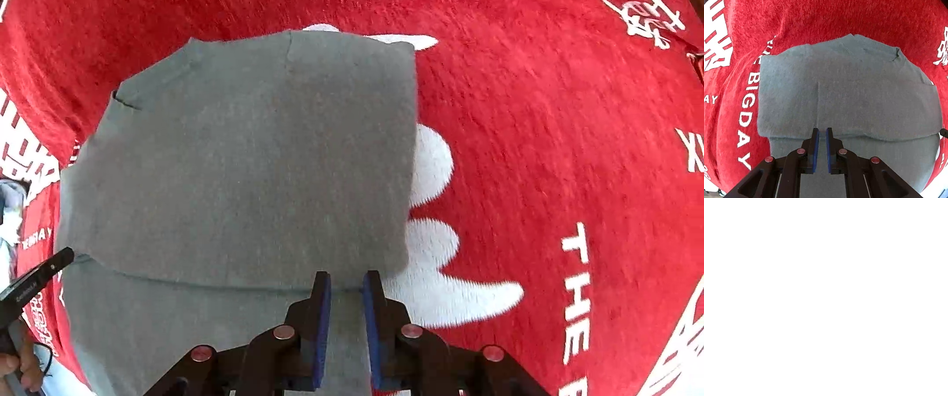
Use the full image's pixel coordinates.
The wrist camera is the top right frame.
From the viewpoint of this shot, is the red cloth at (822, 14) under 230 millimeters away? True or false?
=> true
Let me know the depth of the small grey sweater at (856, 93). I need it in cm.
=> 15.9
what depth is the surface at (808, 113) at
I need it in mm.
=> 142
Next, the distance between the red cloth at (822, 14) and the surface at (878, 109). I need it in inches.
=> 7.9
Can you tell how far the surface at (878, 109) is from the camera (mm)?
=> 154
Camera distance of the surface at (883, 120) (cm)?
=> 14.8
